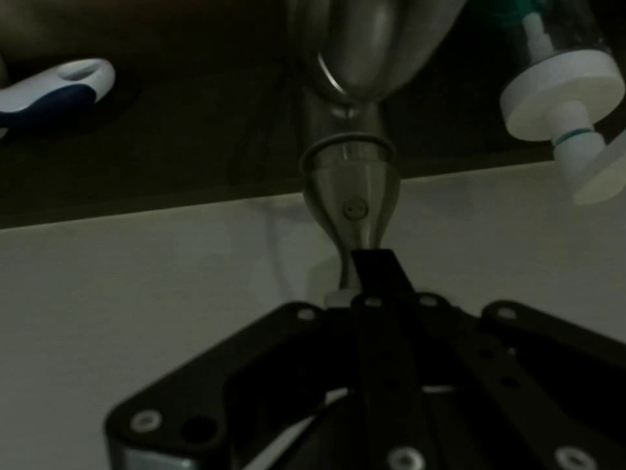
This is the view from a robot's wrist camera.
**Question:** What's the depth to point (202, 274)? Answer in a sentence.
**Answer:** The scene depth at point (202, 274) is 34.9 centimeters.

**Question:** How far into the scene is point (95, 352), counting from the camera? Answer in a sentence.
**Answer:** The distance from the camera to point (95, 352) is 34.3 centimeters.

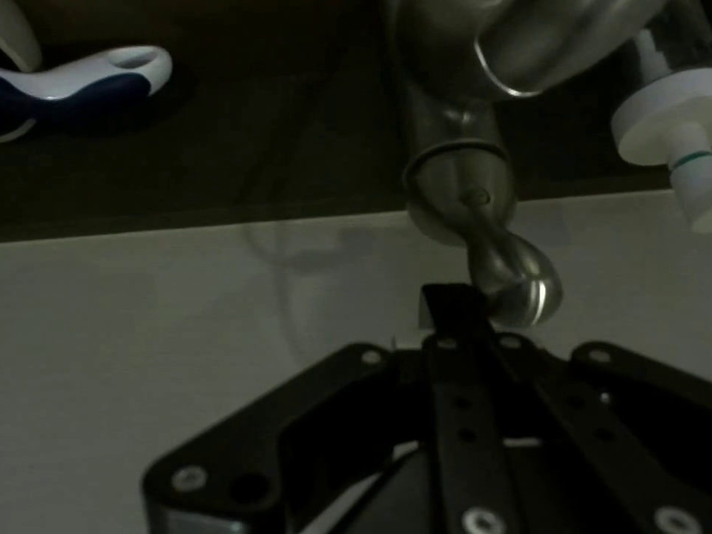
**Question:** What's the depth to point (244, 79)? Answer in a sentence.
**Answer:** The scene depth at point (244, 79) is 37.1 centimeters.

**Question:** How far into the scene is point (332, 299), counting from the camera? Answer in a sentence.
**Answer:** The distance from the camera to point (332, 299) is 34.6 centimeters.

